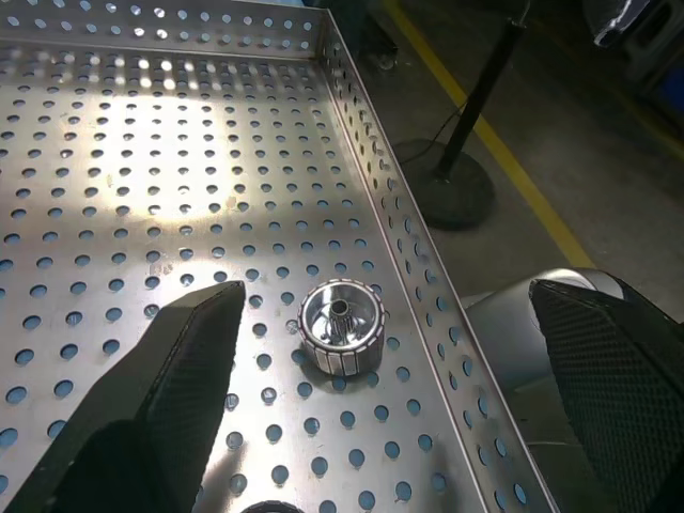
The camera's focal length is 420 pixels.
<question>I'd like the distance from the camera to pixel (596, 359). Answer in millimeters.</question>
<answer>Roughly 77 mm.</answer>
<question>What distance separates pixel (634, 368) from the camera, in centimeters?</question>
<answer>Pixel (634, 368) sits about 6.8 cm away.</answer>
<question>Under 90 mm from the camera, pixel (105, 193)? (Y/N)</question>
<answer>N</answer>
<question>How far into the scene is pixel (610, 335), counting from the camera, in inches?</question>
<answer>Close to 2.9 in.</answer>
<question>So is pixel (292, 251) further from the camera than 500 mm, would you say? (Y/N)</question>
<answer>N</answer>
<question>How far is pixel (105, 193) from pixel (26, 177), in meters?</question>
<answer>It comes to 0.039 m.</answer>
